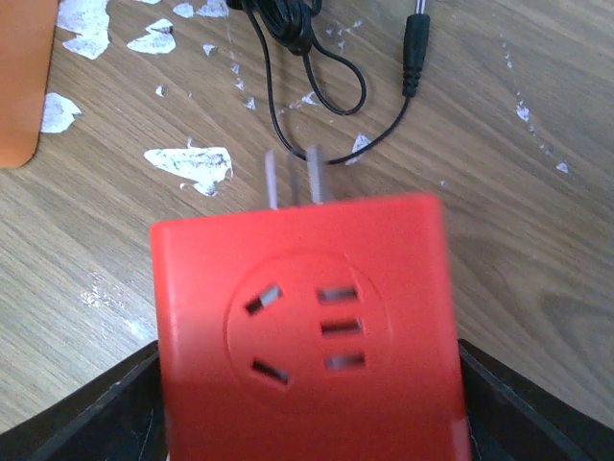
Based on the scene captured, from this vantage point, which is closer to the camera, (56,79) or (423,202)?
(423,202)

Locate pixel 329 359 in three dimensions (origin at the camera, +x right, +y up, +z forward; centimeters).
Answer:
(0.4, -2.4, 7.0)

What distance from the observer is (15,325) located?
135 millimetres

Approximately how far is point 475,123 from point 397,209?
83 mm

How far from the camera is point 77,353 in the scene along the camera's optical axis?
0.438 ft

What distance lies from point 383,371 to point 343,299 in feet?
0.050

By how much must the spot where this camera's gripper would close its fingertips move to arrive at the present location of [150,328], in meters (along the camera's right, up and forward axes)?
(-0.057, -0.002, 0.038)

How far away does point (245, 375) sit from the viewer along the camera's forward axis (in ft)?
0.231

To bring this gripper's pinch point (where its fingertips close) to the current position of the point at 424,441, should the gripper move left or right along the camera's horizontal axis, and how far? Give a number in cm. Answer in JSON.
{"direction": "right", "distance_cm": 2.1}

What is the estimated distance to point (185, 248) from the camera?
73mm

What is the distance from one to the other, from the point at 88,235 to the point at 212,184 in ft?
0.162

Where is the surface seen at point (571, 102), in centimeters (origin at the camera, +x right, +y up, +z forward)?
(9.4, 4.6, 13.3)

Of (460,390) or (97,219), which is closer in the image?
(460,390)

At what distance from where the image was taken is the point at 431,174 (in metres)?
0.133

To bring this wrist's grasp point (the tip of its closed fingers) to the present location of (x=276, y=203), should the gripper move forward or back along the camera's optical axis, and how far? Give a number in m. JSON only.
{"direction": "forward", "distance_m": 0.039}

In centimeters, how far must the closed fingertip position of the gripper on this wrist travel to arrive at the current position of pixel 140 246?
7.8

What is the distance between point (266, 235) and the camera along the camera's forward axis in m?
0.073

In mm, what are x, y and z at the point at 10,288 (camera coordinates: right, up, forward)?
(-110, -21, 136)

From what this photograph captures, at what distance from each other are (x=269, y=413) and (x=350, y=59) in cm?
12.1

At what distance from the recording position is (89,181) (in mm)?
138

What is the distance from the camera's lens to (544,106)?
133 millimetres

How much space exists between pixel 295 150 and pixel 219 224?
69mm

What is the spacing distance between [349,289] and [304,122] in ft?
0.273

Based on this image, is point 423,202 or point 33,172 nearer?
point 423,202

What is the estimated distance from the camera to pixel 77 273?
13.6 centimetres
